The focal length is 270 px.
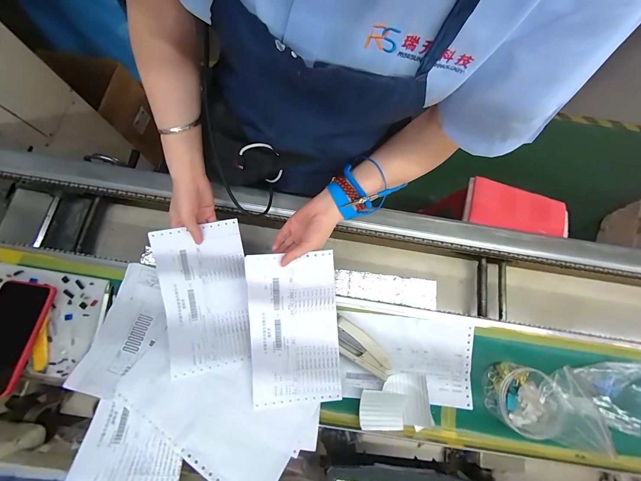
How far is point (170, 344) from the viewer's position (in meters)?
0.437

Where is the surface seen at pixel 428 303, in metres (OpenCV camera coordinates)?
(0.237, 0.140, 0.599)

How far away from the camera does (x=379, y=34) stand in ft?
0.655

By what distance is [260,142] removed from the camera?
16.16 inches

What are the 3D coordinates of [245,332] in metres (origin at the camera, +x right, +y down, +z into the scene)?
(-0.127, 0.155, 0.458)

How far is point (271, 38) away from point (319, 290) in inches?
13.07

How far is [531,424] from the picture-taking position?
435mm

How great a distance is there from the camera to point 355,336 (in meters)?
0.455

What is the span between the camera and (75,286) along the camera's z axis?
1.509ft

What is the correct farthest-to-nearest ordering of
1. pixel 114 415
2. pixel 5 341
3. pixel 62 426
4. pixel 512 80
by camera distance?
1. pixel 62 426
2. pixel 5 341
3. pixel 114 415
4. pixel 512 80

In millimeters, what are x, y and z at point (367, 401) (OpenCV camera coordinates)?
(76, 259, 436)

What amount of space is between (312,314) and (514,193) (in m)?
0.862

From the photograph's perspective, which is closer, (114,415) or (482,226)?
(114,415)

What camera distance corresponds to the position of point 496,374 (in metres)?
0.462

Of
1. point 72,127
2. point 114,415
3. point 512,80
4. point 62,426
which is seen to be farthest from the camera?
point 72,127

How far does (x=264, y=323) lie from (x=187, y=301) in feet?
0.457

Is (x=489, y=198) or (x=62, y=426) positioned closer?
(x=62, y=426)

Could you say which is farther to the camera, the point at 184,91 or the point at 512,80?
the point at 184,91

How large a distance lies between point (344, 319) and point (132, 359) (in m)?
0.351

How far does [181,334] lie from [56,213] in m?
0.432

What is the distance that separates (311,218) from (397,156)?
0.489 feet

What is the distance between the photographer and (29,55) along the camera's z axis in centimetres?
80.5

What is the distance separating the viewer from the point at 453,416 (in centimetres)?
45.3
